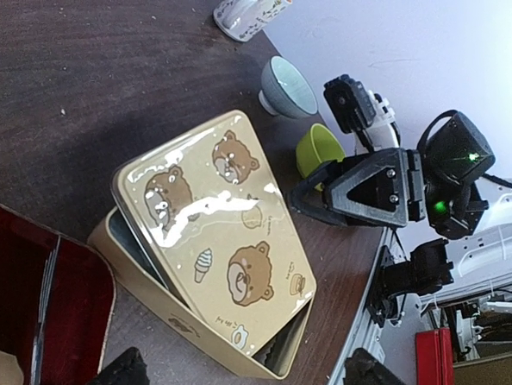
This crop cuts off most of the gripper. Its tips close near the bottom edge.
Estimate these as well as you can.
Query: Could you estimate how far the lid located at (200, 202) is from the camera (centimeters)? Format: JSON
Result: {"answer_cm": 19.6}
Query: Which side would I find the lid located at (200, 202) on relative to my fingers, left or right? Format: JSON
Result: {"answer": "left"}
